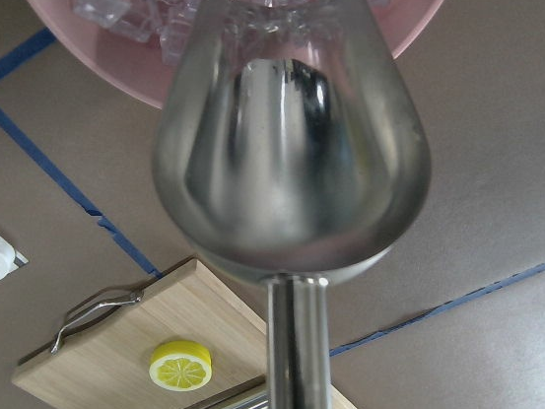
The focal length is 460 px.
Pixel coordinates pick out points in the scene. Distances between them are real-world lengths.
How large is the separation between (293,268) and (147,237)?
28.2 centimetres

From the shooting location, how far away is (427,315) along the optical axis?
18.54 inches

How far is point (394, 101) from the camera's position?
5.66 inches

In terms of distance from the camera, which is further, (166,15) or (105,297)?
(105,297)

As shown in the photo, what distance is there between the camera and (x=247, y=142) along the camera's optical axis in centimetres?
13.1

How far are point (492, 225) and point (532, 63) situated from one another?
145 millimetres

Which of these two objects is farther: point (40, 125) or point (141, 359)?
point (141, 359)

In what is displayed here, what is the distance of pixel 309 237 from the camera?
125 mm

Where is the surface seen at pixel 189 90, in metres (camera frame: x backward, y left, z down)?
(-0.144, 0.026, -0.036)

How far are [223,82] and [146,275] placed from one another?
0.304 metres

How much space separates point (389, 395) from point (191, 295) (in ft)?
0.970

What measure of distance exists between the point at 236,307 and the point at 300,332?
31.3 cm

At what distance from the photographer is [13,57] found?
11.53 inches

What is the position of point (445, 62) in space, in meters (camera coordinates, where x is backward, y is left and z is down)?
(-0.322, -0.121, -0.099)

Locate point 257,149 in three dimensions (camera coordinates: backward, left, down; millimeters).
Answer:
(-130, 4, -16)

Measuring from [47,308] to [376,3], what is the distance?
0.381 m

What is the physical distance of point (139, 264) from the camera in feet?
1.316

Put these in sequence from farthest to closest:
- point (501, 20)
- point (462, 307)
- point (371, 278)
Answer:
point (462, 307) → point (371, 278) → point (501, 20)

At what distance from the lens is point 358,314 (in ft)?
1.517

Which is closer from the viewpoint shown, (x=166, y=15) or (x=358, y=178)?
(x=358, y=178)

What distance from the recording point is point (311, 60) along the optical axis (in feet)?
0.472

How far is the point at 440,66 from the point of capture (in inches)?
12.74

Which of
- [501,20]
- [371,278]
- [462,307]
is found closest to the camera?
[501,20]
